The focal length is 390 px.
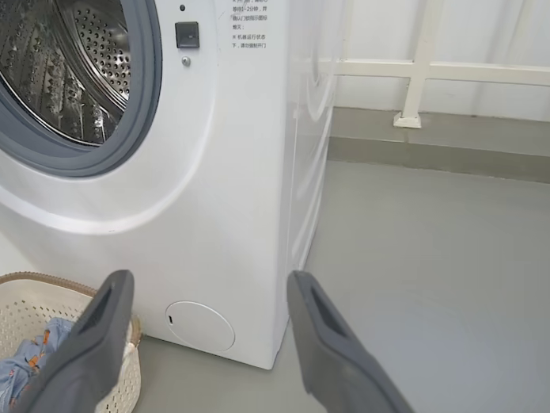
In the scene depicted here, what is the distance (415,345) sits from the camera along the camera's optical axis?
2.060ft

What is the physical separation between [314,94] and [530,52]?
2.840ft

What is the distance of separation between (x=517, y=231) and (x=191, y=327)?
72.1 cm

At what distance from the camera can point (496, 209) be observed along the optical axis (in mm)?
974

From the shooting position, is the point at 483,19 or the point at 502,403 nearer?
the point at 502,403

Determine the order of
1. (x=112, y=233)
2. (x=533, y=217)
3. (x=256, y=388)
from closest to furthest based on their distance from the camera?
(x=112, y=233)
(x=256, y=388)
(x=533, y=217)

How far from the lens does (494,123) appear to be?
1.224 meters

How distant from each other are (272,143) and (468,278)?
56.5 cm

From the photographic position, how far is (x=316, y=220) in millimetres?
836

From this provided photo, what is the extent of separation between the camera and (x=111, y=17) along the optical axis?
648 millimetres

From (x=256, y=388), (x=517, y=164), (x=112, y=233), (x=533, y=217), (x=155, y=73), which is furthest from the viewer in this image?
(x=517, y=164)

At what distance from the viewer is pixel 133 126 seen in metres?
0.396

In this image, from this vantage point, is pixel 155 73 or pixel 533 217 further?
pixel 533 217

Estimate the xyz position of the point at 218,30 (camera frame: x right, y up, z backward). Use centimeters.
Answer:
(-4.6, 14.2, -31.6)

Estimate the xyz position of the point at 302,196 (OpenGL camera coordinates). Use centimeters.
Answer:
(3.4, 1.2, -53.1)

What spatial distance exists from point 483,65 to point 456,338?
2.357ft

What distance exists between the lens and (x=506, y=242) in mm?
863

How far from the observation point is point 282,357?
1.919 feet

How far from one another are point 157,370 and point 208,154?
1.168ft

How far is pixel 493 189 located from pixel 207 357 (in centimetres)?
82.3

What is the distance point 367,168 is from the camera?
3.717 feet

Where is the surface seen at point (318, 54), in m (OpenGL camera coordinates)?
(0.046, 0.168, -0.456)

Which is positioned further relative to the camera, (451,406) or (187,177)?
(451,406)
